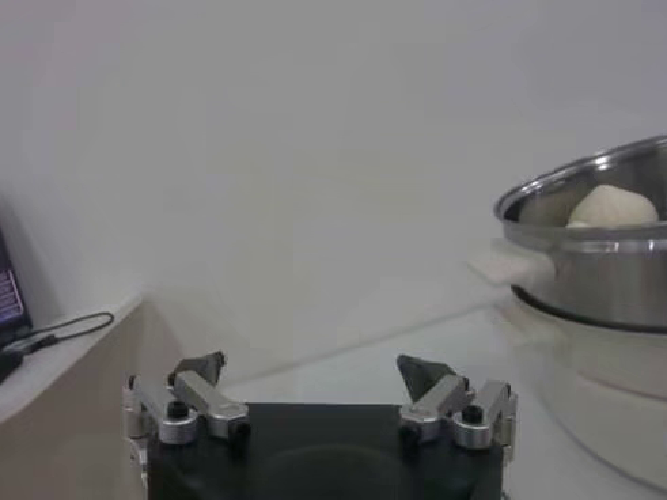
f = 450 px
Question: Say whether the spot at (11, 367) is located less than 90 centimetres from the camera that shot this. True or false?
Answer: True.

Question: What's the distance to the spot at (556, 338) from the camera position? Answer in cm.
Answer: 37

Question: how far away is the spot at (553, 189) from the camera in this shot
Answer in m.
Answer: 0.49

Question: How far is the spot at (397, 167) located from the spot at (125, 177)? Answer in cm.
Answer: 43

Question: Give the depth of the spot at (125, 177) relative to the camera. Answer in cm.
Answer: 69

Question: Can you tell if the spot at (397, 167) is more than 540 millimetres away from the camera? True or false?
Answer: True.

